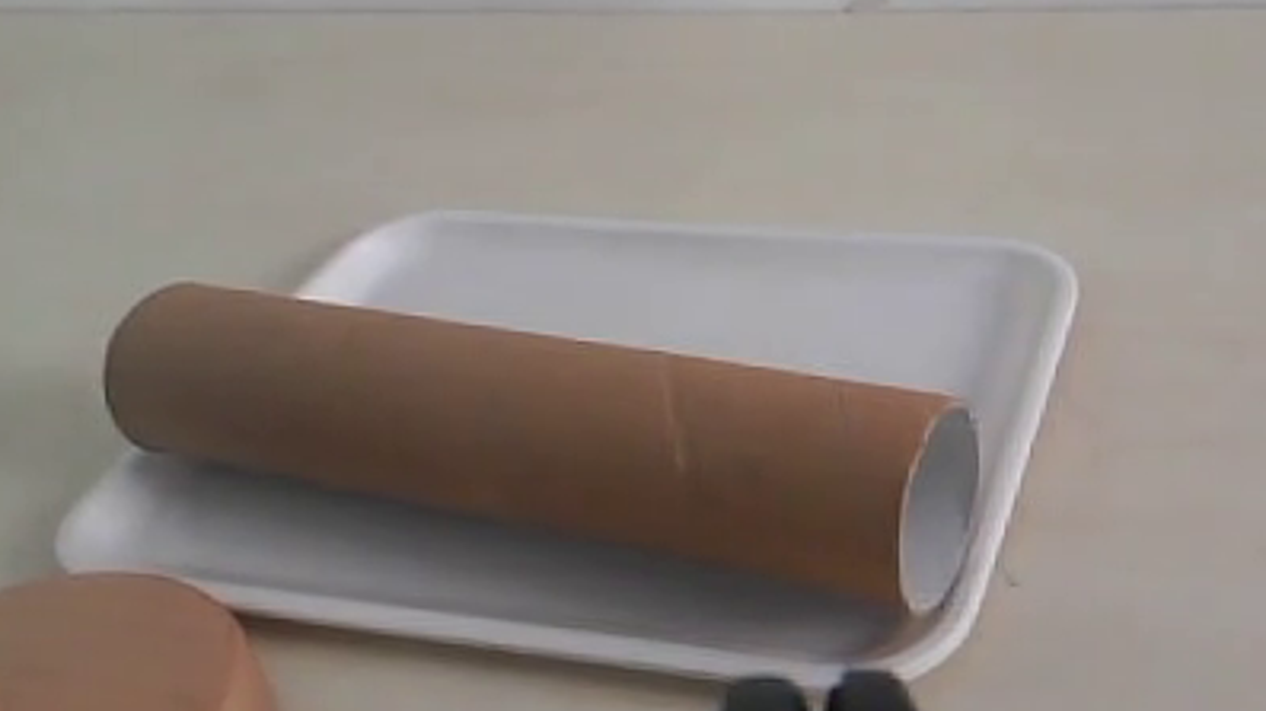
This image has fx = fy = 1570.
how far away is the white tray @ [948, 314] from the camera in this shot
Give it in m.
About 0.50 meters.
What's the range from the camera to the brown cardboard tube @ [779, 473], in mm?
About 361 millimeters.
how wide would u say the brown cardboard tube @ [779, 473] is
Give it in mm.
About 48 millimeters.
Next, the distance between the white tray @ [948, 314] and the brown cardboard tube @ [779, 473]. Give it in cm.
About 15 centimeters.
